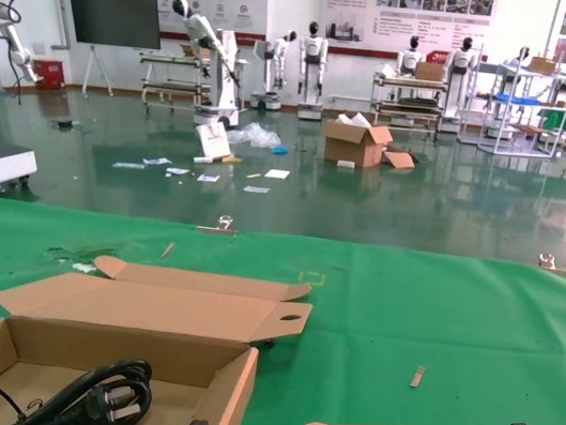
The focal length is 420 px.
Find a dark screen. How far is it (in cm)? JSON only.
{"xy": [112, 17], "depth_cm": 541.1}
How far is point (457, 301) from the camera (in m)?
0.602
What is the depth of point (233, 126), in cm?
524.9
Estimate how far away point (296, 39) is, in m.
5.668
